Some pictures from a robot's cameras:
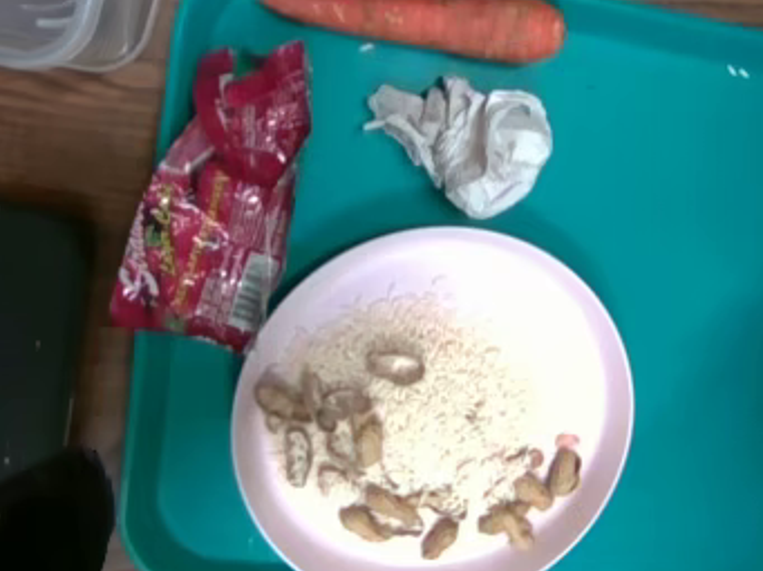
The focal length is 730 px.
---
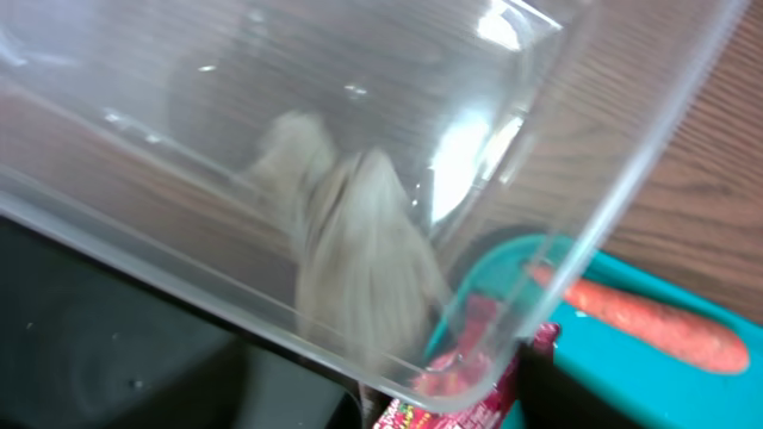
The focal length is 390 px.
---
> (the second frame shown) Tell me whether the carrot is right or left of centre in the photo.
right
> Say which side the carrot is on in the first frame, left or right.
right
